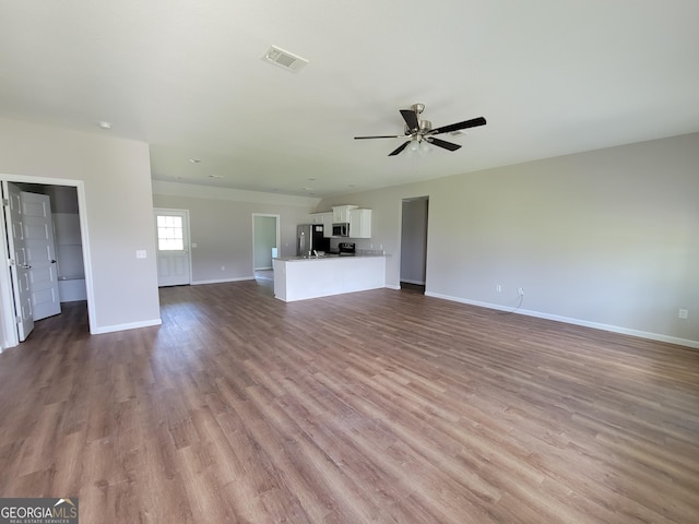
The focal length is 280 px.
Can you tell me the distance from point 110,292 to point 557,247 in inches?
268

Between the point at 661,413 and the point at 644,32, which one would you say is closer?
the point at 644,32

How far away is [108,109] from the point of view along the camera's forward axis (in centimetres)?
291

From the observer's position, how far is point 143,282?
4.14 m

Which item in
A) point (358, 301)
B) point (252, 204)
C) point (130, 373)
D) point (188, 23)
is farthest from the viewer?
point (252, 204)

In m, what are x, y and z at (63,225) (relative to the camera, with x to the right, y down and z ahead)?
(-5.57, -0.71, 5.48)

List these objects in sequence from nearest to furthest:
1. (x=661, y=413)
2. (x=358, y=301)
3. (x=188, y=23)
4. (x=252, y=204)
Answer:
(x=188, y=23), (x=661, y=413), (x=358, y=301), (x=252, y=204)

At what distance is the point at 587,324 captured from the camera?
4371 mm

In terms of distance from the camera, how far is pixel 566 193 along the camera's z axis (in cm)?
446

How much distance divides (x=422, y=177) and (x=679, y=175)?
3789mm

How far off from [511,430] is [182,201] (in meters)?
8.29

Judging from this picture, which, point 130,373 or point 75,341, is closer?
point 130,373

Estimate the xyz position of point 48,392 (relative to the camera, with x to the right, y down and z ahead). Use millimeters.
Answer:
(-2600, 1128, 2428)

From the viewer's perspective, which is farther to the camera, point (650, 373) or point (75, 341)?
point (75, 341)

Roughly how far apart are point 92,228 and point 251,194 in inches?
189

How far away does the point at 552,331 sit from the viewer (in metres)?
4.16

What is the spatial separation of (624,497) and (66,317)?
6972 mm

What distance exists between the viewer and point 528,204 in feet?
16.0

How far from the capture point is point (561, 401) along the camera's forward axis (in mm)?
2406

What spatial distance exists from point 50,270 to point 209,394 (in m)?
4.52

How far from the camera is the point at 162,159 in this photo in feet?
16.0

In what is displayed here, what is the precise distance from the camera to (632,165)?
12.7 feet

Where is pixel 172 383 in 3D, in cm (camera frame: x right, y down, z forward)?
(-164, 113, 260)
